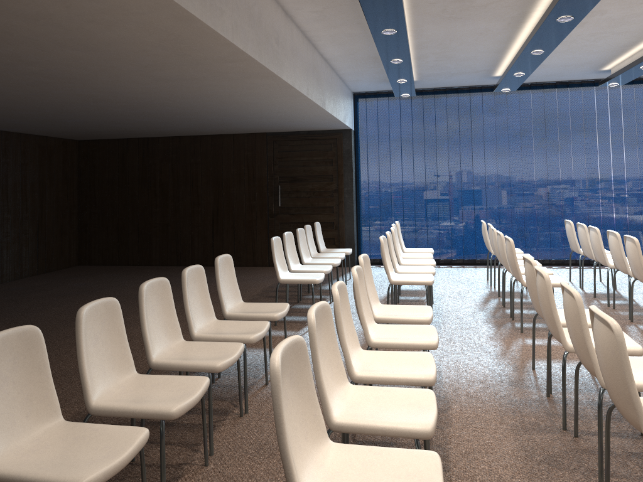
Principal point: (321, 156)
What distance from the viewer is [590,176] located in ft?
30.4

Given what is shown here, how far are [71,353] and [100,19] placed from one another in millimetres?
3210

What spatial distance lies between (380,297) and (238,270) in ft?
11.2

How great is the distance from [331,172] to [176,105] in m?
3.89

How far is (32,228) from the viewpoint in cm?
955

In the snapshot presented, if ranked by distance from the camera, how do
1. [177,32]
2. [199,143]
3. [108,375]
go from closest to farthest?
[108,375]
[177,32]
[199,143]

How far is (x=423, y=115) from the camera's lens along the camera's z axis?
9845 mm

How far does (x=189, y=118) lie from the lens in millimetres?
7898

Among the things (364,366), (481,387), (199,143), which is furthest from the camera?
(199,143)

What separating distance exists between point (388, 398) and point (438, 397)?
1378mm

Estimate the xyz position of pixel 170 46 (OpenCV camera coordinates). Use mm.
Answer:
(-1076, -779, 3922)

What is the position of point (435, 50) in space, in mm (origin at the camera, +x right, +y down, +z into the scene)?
(1464, -1356, 7068)

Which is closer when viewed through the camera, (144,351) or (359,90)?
(144,351)

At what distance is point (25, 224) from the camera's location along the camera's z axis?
30.8 feet

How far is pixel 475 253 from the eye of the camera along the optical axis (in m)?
9.59

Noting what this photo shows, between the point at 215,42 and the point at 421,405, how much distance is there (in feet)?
8.66

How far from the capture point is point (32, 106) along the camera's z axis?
256 inches

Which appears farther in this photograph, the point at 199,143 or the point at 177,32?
the point at 199,143

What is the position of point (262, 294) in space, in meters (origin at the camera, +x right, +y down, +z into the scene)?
(-0.79, 1.87, 7.43)

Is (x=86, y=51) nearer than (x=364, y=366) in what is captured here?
No

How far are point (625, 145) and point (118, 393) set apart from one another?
8987 mm

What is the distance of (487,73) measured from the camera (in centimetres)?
865

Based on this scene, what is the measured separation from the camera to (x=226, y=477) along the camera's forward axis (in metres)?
2.75
